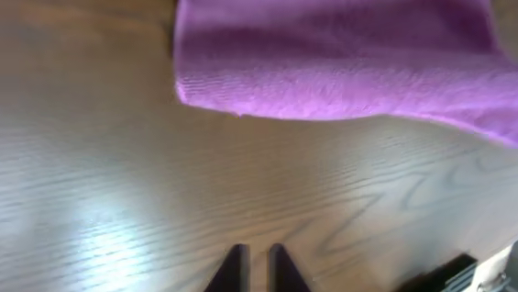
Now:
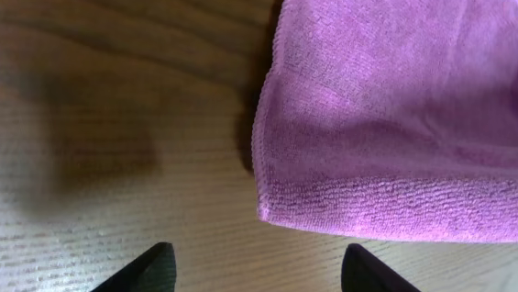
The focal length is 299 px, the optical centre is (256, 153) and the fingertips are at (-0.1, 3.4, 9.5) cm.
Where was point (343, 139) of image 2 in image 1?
[251, 48]
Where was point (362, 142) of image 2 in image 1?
[269, 50]
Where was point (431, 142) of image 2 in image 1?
[337, 49]
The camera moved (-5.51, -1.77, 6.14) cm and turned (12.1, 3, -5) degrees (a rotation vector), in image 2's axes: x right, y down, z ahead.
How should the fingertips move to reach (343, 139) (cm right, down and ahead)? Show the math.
Match in image 1: (251, 48)
Lens distortion: small
Corrected for the turn = (251, 48) rotated by (-12.1, -3, 5) degrees = (242, 114)
Disparity in x = 242 - 343 = -101 px
Pixels from centre = 242 - 256 = -14 px
Depth = (focal length × move right - pixels from centre × move ahead) / disparity = (299 × (-5.51) - (-14) × 6.14) / (-101) = (-1647.49 - (-85.96)) / (-101) = -1561.53 / (-101) = 15.5 cm
Right of the camera = (x - centre x) × depth / focal length = (343 - 256) × 15.5 / 299 = 4.5 cm
Down from the camera = (y - centre y) × depth / focal length = (139 - 153) × 15.5 / 299 = -0.7 cm
From the fingertips = (right, down, depth) - fingertips = (4.5, -0.7, 15.5) - (-0.1, 3.4, 9.5) = (4.6, -4.1, 6.0) cm
Would closing now pinch that exact spot? no
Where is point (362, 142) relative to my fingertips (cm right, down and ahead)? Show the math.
Match in image 1: (269, 50)
Lens distortion: small
Corrected for the turn = (269, 50) rotated by (-12.1, -3, 5) degrees = (259, 118)
Disparity in x = 259 - 362 = -103 px
Pixels from centre = 259 - 256 = 3 px
Depth = (focal length × move right - pixels from centre × move ahead) / disparity = (299 × (-5.51) - 3 × 6.14) / (-103) = (-1647.49 - 18.42) / (-103) = -1665.91 / (-103) = 16.2 cm
Right of the camera = (x - centre x) × depth / focal length = (362 - 256) × 16.2 / 299 = 5.7 cm
Down from the camera = (y - centre y) × depth / focal length = (142 - 153) × 16.2 / 299 = -0.6 cm
From the fingertips = (right, down, depth) - fingertips = (5.7, -0.6, 16.2) - (-0.1, 3.4, 9.5) = (5.8, -4.0, 6.7) cm
Would closing now pinch that exact spot? no
